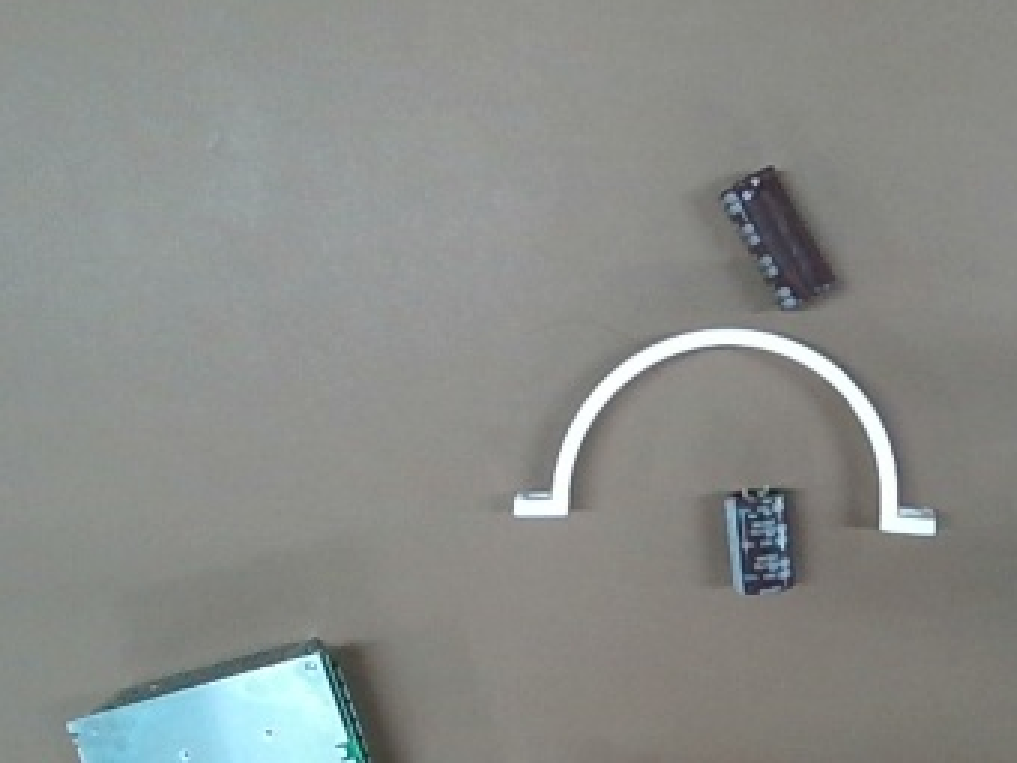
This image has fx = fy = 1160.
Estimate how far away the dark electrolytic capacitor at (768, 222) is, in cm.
52.1
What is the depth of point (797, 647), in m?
0.58
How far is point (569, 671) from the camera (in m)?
0.58
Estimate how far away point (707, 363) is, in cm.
55.8
